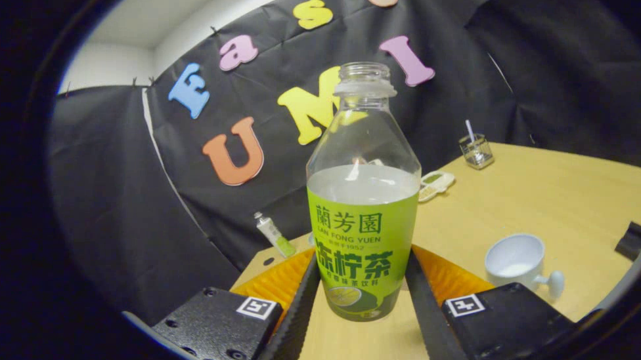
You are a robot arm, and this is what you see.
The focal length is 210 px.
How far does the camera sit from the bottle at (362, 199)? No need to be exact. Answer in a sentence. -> The distance between the lens and the bottle at (362, 199) is 9 centimeters.
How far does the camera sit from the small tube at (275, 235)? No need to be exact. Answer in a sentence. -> The distance between the lens and the small tube at (275, 235) is 67 centimeters.
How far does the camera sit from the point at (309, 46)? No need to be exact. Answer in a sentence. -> The distance between the lens and the point at (309, 46) is 75 centimeters.
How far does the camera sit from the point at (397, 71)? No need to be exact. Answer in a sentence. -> The distance between the lens and the point at (397, 71) is 72 centimeters.
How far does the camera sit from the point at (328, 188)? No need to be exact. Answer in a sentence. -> The distance between the lens and the point at (328, 188) is 9 centimeters.
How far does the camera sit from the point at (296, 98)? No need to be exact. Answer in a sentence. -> The distance between the lens and the point at (296, 98) is 82 centimeters.
